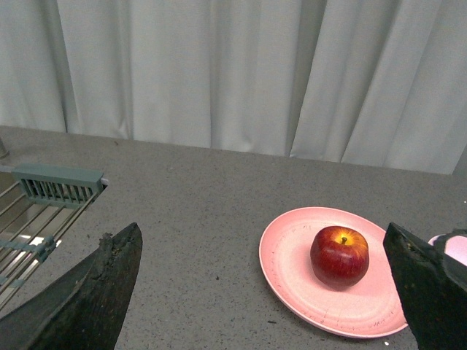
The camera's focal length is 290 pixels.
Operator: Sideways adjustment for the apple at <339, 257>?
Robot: Right by 12.5 centimetres
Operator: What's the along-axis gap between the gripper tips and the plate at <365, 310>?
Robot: About 16.3 centimetres
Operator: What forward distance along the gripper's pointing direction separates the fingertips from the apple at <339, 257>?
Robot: About 18.9 centimetres
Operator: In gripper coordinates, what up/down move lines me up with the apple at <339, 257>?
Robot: Down by 20.2 centimetres
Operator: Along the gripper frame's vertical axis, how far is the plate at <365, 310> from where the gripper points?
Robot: Down by 27.2 centimetres
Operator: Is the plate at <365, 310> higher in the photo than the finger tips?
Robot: No
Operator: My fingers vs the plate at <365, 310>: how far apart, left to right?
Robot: Right by 16.5 centimetres
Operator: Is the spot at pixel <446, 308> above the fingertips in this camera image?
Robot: No
